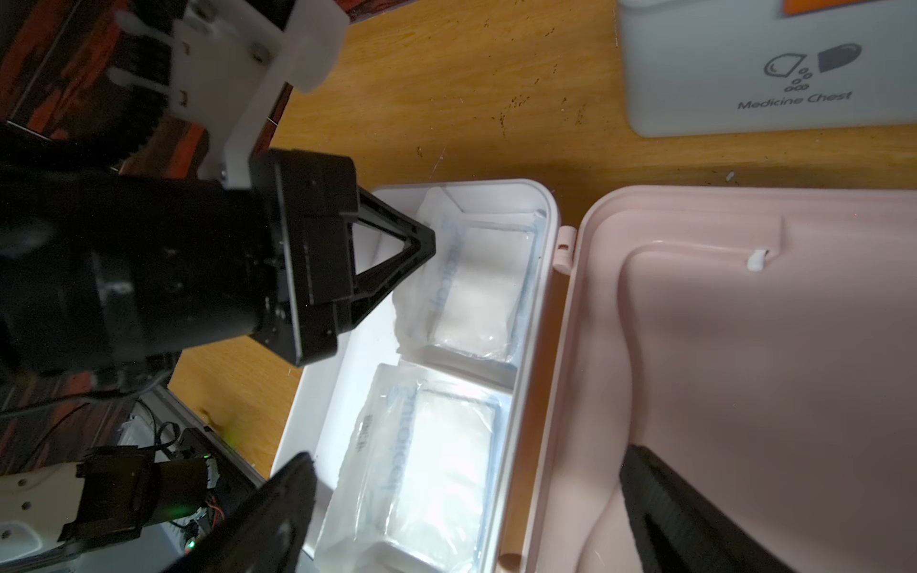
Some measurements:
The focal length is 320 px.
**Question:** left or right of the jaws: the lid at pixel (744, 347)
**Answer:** Right

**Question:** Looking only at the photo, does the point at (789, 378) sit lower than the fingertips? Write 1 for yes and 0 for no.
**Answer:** 0

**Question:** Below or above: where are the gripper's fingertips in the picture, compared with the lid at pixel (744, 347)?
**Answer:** Below

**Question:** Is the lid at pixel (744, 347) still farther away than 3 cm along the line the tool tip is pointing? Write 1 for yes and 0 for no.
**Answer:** 1

